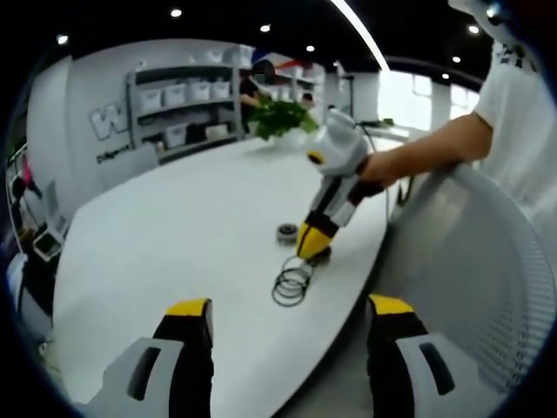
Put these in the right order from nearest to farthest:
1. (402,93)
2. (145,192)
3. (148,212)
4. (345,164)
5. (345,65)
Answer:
(345,164) < (148,212) < (145,192) < (402,93) < (345,65)

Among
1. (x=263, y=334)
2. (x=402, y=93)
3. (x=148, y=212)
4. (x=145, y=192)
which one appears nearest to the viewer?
(x=263, y=334)

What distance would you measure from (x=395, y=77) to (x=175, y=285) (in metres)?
5.778

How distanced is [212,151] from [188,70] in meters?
1.740

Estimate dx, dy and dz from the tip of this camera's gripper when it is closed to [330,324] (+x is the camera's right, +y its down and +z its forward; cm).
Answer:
(5.0, 7.1, 7.0)

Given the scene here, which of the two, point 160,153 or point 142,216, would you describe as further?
point 160,153

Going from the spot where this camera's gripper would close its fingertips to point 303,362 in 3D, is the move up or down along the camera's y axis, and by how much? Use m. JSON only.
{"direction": "down", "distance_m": 0.096}

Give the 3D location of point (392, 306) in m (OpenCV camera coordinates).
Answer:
(0.063, 0.054, 0.085)

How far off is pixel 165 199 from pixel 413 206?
663mm

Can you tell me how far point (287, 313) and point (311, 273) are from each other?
0.071m

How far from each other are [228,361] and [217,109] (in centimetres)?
318.8

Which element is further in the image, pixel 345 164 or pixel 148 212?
pixel 148 212

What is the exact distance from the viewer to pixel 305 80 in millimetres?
3205

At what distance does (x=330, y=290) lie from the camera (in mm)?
228

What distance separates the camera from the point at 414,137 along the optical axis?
3.665 meters

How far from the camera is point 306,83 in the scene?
3.476 meters

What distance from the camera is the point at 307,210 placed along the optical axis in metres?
0.410

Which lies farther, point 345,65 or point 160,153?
point 345,65

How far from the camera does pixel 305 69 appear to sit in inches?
132.97

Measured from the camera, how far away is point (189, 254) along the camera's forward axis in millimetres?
292

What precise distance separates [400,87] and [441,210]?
5.390 m

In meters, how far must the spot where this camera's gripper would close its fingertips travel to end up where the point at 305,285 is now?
0.130

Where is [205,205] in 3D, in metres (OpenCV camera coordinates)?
(-0.205, -0.021, 0.447)

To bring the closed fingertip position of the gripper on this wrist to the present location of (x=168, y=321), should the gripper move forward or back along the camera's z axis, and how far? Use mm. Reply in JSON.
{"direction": "back", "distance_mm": 45}

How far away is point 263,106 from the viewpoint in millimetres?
853

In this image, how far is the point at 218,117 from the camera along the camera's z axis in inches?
103.02

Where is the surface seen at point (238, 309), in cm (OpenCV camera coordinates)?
(-5.8, 12.1, 20.6)
